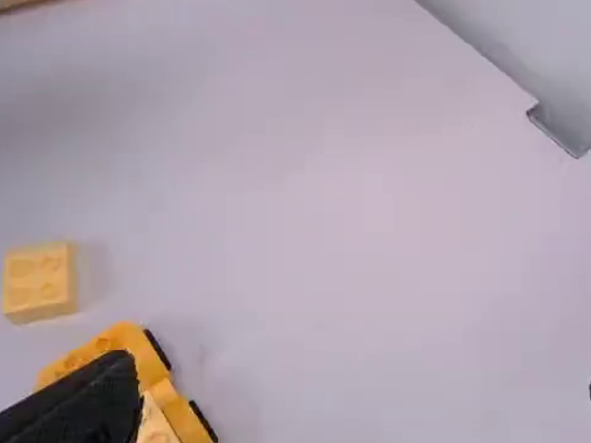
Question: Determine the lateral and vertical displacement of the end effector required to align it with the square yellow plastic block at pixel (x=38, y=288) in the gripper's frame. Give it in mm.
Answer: Left 185mm / down 89mm.

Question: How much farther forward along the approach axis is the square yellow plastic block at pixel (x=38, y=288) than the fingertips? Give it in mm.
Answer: 147mm.

